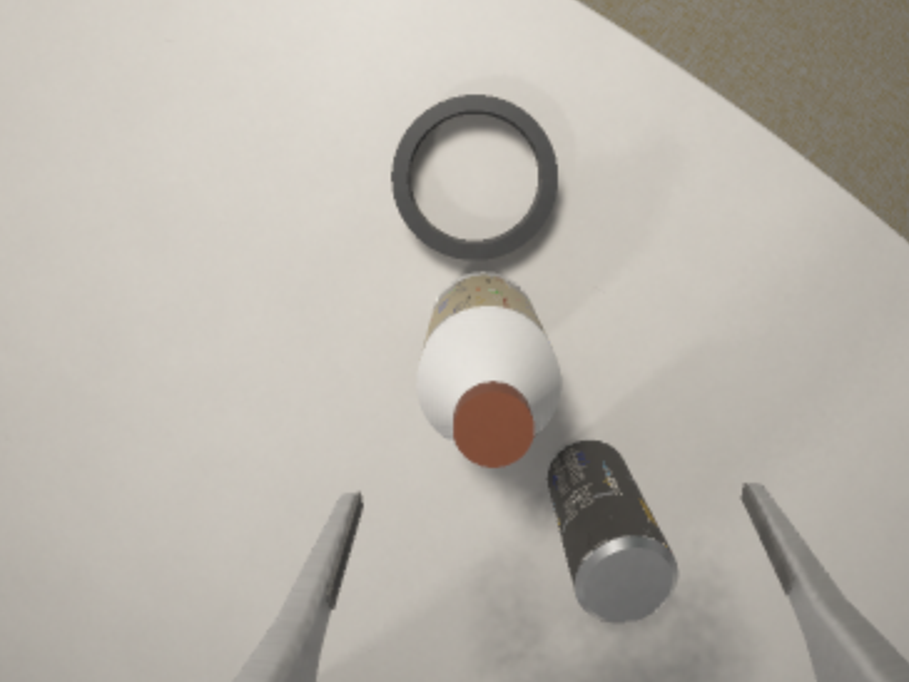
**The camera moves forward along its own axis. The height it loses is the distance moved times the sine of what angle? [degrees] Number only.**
76

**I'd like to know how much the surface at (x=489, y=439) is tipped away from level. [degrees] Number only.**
0

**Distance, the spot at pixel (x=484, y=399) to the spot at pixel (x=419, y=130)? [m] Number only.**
0.19

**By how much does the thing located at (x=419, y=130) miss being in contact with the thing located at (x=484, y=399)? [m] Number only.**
0.01

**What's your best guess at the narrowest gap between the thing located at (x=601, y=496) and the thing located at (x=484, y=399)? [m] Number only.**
0.06

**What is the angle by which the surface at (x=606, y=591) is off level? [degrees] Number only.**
0

